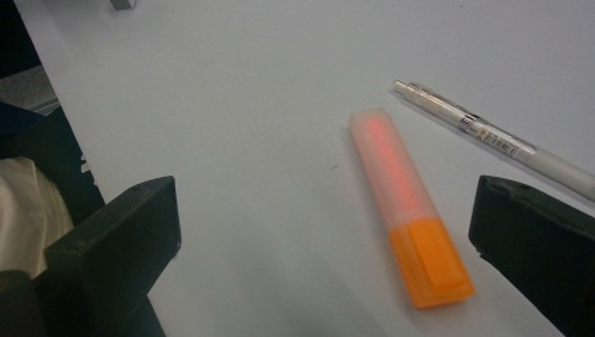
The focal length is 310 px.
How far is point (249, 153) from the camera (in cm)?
19.6
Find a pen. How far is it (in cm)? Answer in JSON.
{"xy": [532, 156], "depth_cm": 17.6}
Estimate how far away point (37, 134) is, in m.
0.31
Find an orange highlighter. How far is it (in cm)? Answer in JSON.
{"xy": [437, 278], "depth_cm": 13.2}
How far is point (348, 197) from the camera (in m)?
0.17
